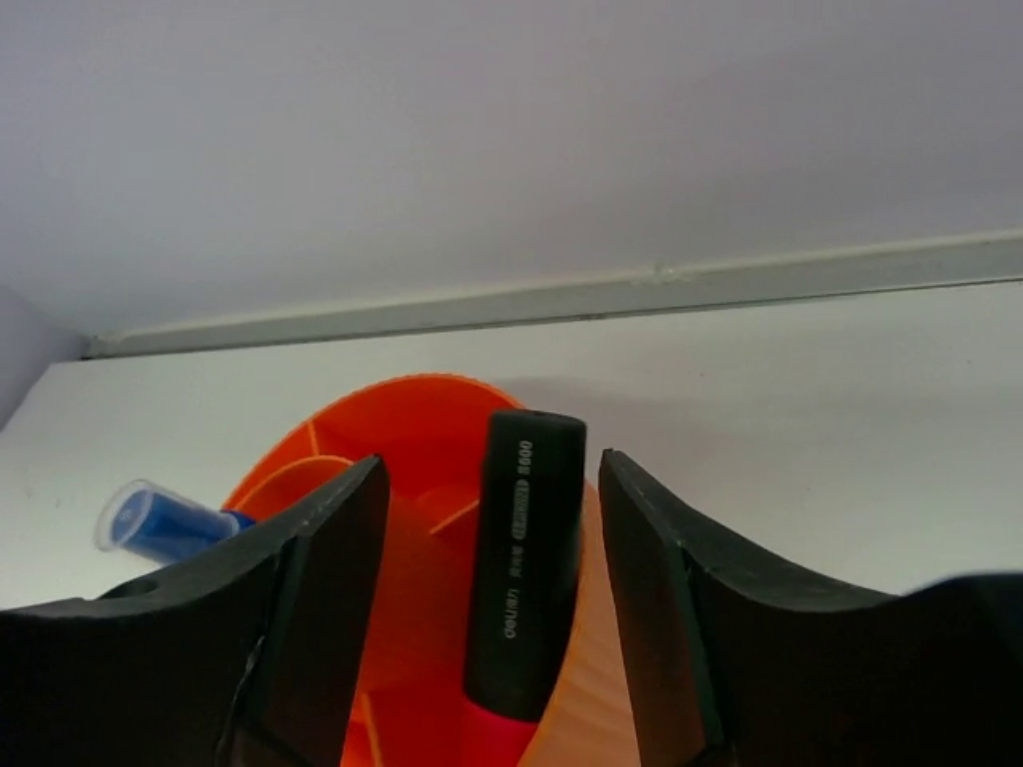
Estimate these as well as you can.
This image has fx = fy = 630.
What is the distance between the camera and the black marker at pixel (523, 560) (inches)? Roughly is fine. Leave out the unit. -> 6
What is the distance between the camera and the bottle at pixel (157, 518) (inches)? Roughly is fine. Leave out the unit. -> 6
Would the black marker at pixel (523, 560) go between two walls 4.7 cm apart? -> Yes.
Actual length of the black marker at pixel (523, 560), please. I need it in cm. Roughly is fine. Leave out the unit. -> 7
